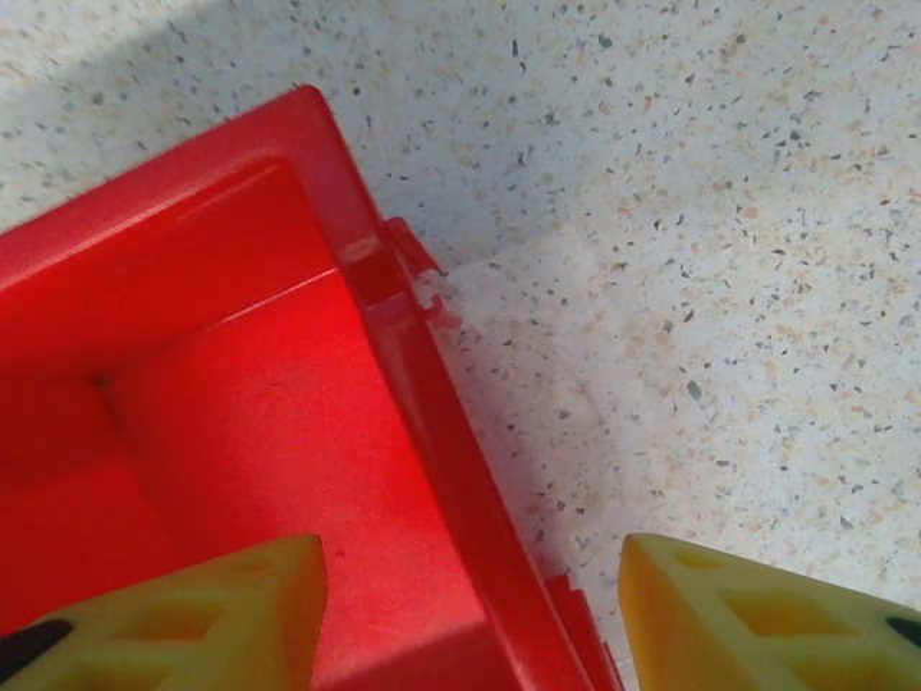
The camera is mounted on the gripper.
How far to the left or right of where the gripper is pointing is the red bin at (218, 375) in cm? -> Probably 7.6 centimeters to the left.
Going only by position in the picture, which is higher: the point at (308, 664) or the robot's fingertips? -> In the picture, the robot's fingertips appear higher than the point at (308, 664).
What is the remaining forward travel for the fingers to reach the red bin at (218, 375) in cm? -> About 8.2 centimeters, forward only.
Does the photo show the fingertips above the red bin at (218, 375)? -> No.
